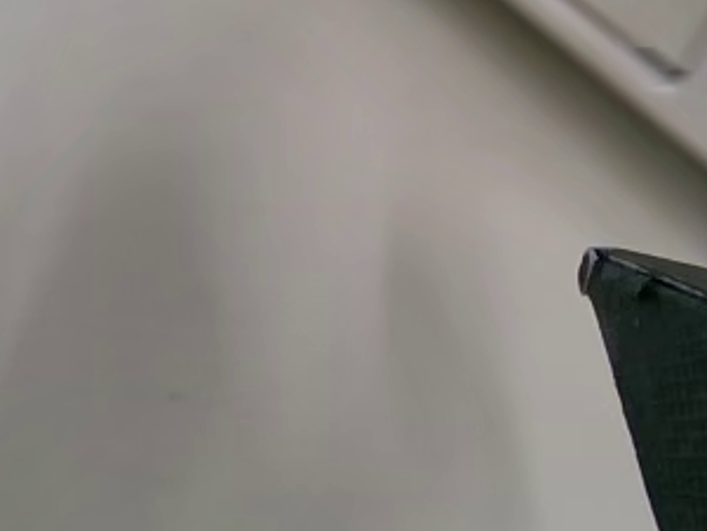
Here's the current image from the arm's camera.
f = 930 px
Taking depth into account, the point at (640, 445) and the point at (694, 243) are 11.1 cm apart.
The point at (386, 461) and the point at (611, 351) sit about 5.5 cm from each other.
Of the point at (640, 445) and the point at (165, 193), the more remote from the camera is the point at (165, 193).
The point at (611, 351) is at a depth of 10.3 cm.
